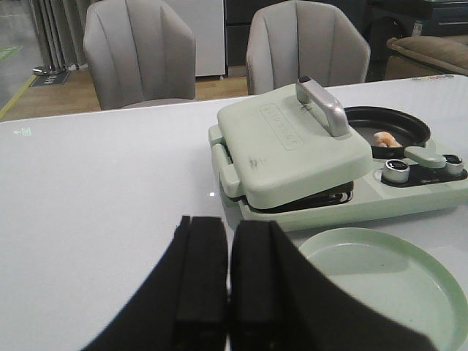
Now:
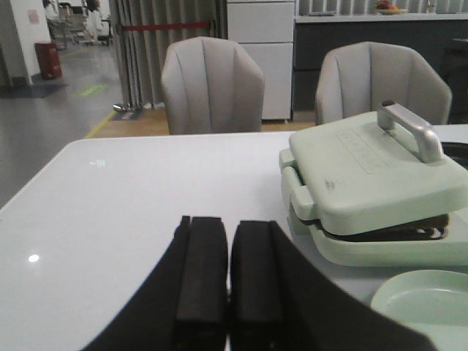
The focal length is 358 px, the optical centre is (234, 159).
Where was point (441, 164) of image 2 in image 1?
[347, 138]
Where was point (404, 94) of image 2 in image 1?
[328, 52]
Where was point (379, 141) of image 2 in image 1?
[297, 116]
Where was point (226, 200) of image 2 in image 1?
[161, 179]
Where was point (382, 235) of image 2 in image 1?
[300, 203]
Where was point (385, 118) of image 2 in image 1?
[302, 94]
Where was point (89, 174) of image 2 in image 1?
[13, 162]
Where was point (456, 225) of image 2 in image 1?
[360, 187]
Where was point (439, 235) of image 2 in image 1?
[347, 198]
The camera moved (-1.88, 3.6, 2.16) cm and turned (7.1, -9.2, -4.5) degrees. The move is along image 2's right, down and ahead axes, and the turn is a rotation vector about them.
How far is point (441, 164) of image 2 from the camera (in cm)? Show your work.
Match in image 1: (347, 138)
Lens distortion: small
With the camera's turn undone = (347, 138) rotated by (-7.1, 9.2, 4.5) degrees = (414, 194)
Parallax in y = 194 - 164 = 30 px
Pixels from centre = 194 - 159 = 35 px
Depth = (focal length * move down - pixels from centre * move ahead) / parallax = (358 * 3.6 - 35 * 2.16) / 30 = (1288.8 - 75.6) / 30 = 1213.2 / 30 = 40.4 cm
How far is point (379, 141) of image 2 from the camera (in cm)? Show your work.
Match in image 1: (297, 116)
Lens distortion: small
With the camera's turn undone = (297, 116) rotated by (-7.1, 9.2, 4.5) degrees = (360, 167)
Parallax in y = 167 - 141 = 26 px
Pixels from centre = 167 - 159 = 8 px
Depth = (focal length * move down - pixels from centre * move ahead) / parallax = (358 * 3.6 - 8 * 2.16) / 26 = (1288.8 - 17.28) / 26 = 1271.52 / 26 = 48.9 cm
